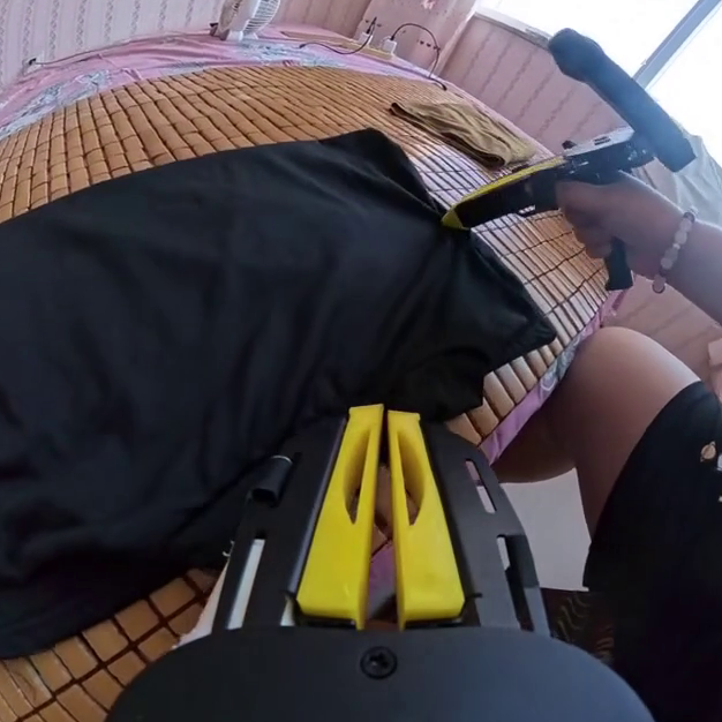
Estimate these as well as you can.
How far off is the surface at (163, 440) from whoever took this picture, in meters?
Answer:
~0.149 m
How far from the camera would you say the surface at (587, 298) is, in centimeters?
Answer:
~36.5 cm
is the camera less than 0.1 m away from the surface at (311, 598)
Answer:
yes
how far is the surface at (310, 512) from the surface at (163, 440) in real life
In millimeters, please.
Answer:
~117 mm
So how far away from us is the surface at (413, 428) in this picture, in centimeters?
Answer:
~10.8 cm
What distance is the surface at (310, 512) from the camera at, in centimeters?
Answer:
~7.5 cm
